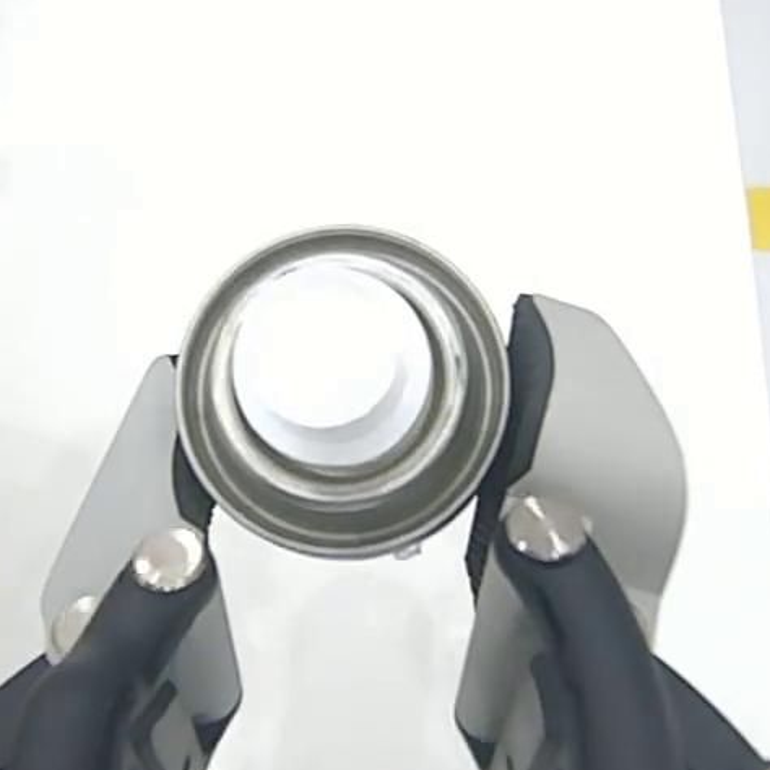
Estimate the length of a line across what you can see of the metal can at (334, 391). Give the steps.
Real span ≈ 4.0 cm
Opposite edges: (177, 391), (507, 391)
Span in pixels = 507 − 177 = 330 px
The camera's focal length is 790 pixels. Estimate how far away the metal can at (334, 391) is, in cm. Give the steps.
Depth = focal length × real span / span in pixels = 790 × 4.0 / 330 = 9.6 cm
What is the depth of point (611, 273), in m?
0.287
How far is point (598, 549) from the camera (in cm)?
8.3
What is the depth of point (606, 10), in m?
0.332
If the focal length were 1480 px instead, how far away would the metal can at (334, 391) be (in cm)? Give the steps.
Depth = focal length × real span / span in pixels = 1480 × 4.0 / 330 = 17.9 cm
